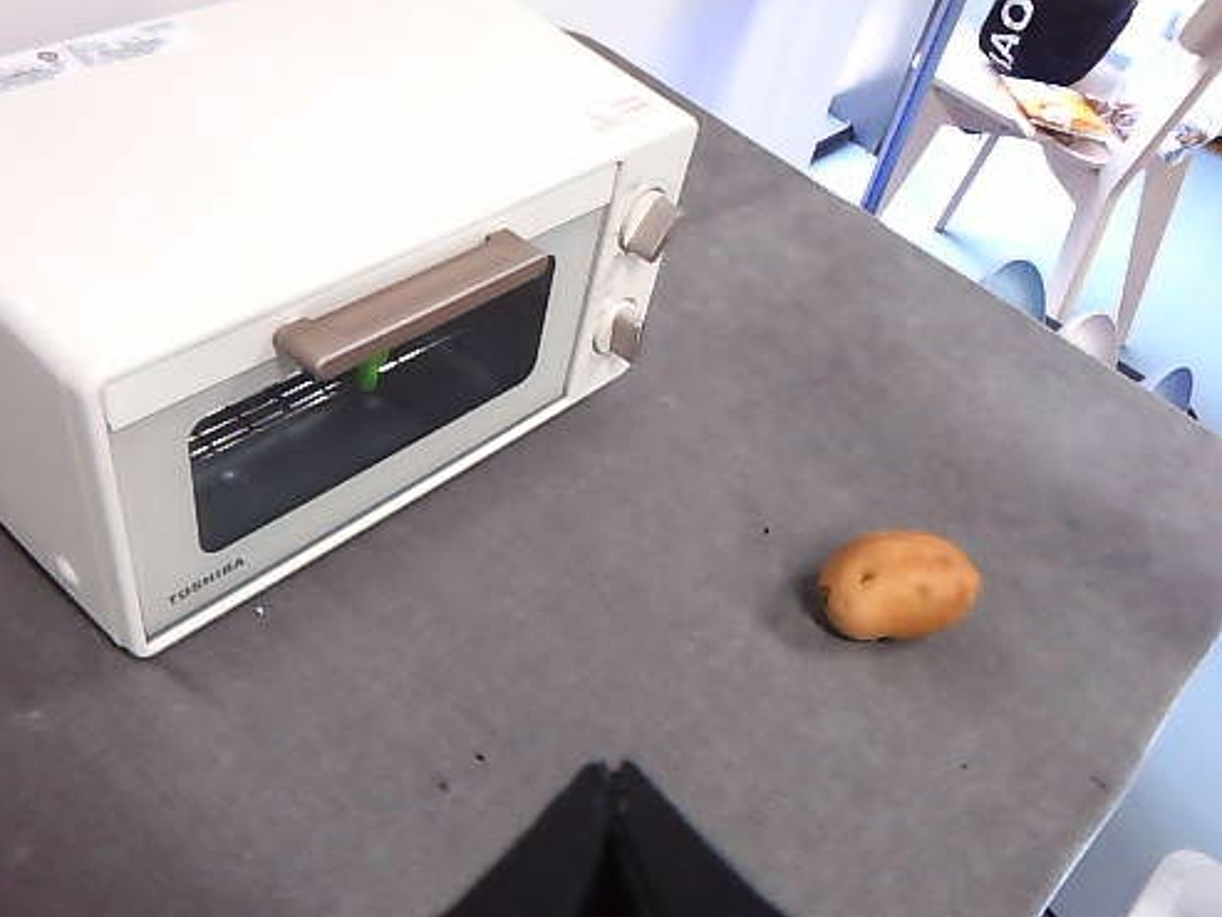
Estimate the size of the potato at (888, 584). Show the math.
True span ≈ 9.1 cm
Edges: (819, 584), (980, 584)
Span in pixels = 980 − 819 = 161 px
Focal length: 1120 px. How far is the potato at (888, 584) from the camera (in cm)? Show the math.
Distance = focal length × true span ÷ span in pixels = 1120 × 9.1 ÷ 161 = 63.3 cm
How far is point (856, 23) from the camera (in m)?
1.591
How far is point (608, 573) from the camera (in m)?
0.659
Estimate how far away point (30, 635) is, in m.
0.560
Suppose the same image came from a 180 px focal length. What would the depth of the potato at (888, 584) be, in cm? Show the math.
Distance = focal length × true span ÷ span in pixels = 180 × 9.1 ÷ 161 = 10.2 cm
